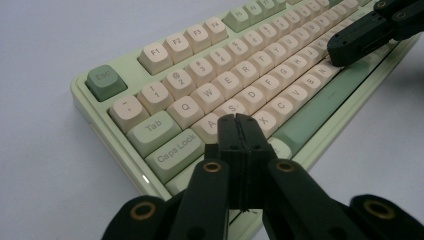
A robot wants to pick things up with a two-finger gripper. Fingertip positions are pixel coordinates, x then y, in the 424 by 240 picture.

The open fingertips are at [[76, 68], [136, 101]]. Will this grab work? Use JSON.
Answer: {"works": false, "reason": "blocked"}

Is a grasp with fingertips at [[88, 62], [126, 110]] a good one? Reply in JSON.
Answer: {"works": false, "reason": "blocked"}

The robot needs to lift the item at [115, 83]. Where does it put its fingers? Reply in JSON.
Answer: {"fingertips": [[71, 106], [135, 65]]}

